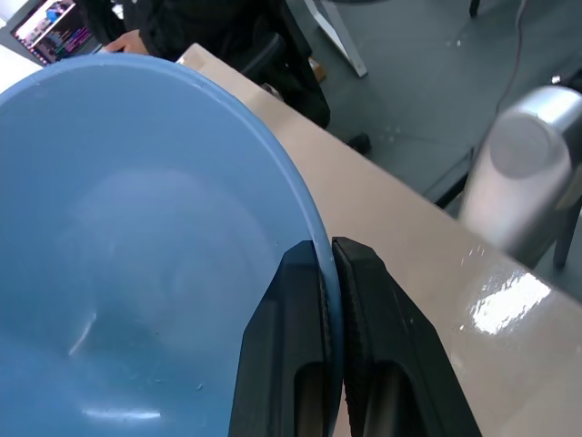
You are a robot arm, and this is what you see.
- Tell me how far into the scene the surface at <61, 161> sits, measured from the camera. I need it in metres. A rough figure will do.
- Close to 0.12 metres.
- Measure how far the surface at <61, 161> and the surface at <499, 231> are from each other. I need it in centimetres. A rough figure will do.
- Looks like 40 centimetres.
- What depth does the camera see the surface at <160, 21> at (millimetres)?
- Its depth is about 888 millimetres.
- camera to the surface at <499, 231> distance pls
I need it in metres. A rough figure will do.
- I'd say 0.38 metres.
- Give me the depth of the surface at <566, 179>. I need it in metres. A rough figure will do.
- 0.33 metres from the camera.
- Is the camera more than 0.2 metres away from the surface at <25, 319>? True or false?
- false
